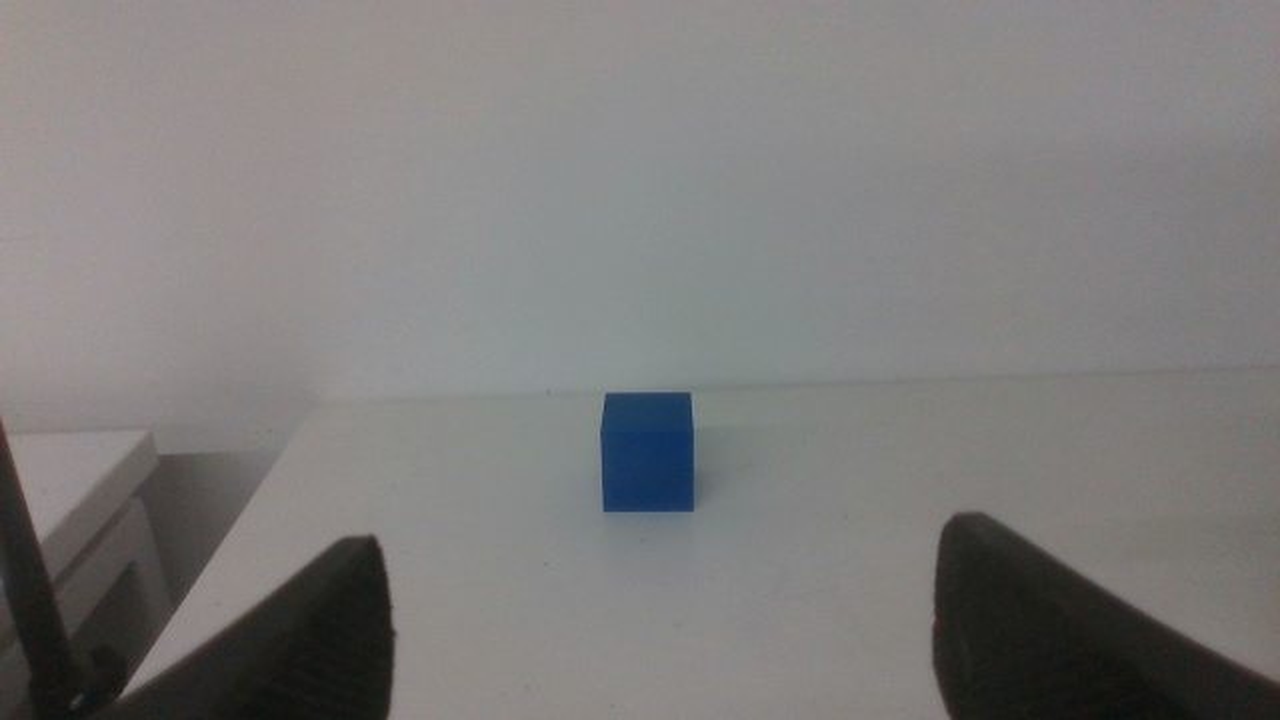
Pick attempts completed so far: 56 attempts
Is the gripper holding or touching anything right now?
No, the gripper is open and isn't holding anything.
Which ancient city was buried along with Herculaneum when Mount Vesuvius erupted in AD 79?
Pompeii
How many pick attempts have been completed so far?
56 attempts
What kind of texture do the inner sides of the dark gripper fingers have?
Ridged, with fine lines
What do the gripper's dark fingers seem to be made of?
Dark plastic or rubber
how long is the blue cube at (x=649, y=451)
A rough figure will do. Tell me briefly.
My estimate is 70 mm.
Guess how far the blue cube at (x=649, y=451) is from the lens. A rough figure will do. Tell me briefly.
I'd say 487 mm.
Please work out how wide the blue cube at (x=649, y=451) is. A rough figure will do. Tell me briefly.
Looks like 48 mm.
